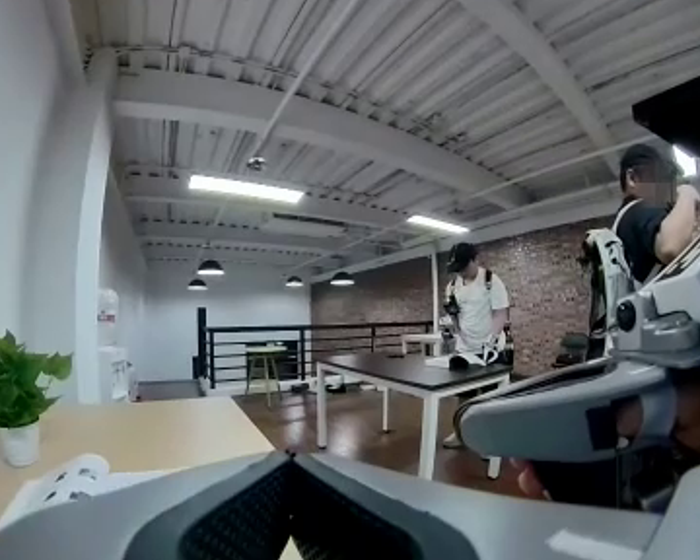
Question: I'd like the distance from the camera to the spot at [329, 411]. Answer in centimetres.
Answer: 311 centimetres from the camera.

Question: I'd like the distance from the camera to the spot at [405, 403]. Answer in centimetres.
Answer: 341 centimetres from the camera.

Question: I'd like the distance from the camera to the spot at [549, 343]. Answer in centimetres.
Answer: 396 centimetres from the camera.

Question: I'd like the distance from the camera to the spot at [207, 218]. Answer in centimetres.
Answer: 458 centimetres from the camera.

